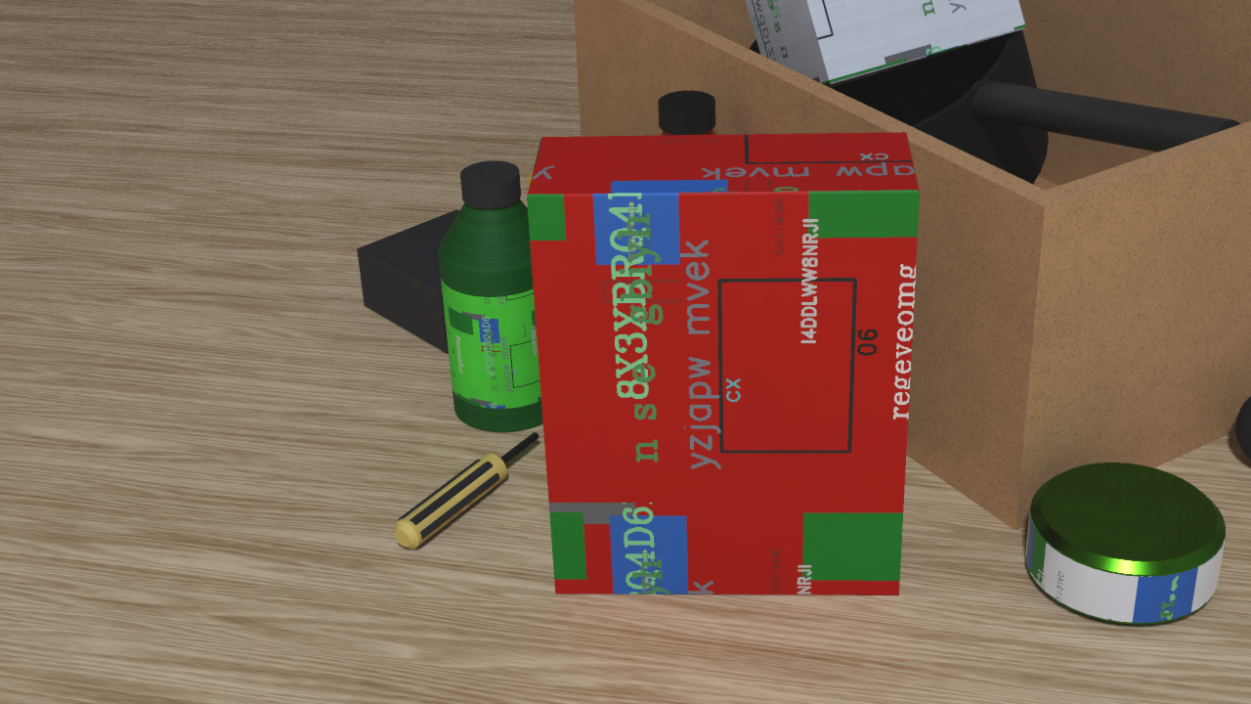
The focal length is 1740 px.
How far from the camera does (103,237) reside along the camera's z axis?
3.769 feet

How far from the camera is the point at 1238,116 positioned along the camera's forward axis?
3.309ft

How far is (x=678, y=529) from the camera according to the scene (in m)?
0.777

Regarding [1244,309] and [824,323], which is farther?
[1244,309]

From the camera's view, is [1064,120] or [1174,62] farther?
[1174,62]

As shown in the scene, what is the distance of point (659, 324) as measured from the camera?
72.5 centimetres

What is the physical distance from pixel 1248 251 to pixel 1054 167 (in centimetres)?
32.6

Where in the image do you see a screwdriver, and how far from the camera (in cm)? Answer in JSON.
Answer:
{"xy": [454, 497], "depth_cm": 84.7}

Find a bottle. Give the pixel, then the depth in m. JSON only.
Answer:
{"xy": [492, 303], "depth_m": 0.883}

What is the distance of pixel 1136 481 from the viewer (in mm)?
800

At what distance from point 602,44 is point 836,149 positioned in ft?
1.112

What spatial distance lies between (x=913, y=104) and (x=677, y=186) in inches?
18.23

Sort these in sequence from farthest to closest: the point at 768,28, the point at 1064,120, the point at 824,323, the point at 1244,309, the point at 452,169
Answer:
the point at 452,169 → the point at 768,28 → the point at 1064,120 → the point at 1244,309 → the point at 824,323

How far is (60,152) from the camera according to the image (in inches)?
50.29

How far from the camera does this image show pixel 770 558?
30.81 inches

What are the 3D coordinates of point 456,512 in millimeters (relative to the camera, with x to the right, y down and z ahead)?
(-82, 78, 847)

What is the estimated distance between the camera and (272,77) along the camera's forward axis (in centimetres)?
139.4

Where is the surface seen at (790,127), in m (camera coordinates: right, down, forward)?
(0.084, -0.115, 0.892)

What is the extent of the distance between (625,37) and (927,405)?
0.297 metres
